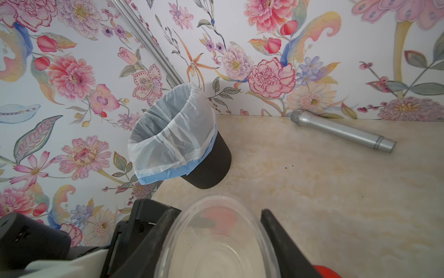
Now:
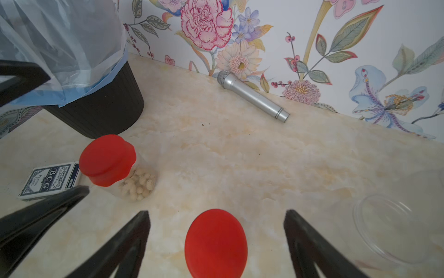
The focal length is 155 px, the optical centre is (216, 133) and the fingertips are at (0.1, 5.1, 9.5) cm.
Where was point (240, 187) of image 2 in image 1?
[344, 237]
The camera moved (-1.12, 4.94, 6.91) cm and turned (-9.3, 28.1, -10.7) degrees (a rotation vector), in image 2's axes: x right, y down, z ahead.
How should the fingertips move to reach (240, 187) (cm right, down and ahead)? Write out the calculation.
In image 1: (344, 237)
Lens distortion: small, but non-square pixels can throw off triangulation
Estimated depth: about 32.1 cm
Right of the camera: about 4.8 cm
Down from the camera: about 10.4 cm
Offset = (right, down, depth) - fingertips = (4.8, 10.4, 32.1) - (0.1, 5.1, 9.5) = (4.7, 5.3, 22.6) cm
Is that point where the fingertips would close? no
